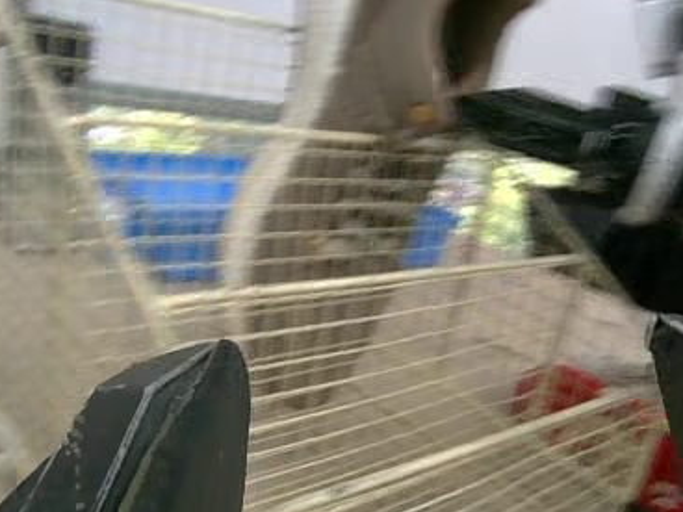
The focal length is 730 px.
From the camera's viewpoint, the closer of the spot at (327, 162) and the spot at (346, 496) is the spot at (346, 496).
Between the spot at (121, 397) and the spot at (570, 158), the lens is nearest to the spot at (121, 397).
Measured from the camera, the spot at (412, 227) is 0.379m away.
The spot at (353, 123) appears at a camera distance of 0.343m.
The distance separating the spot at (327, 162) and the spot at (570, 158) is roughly 0.109m.
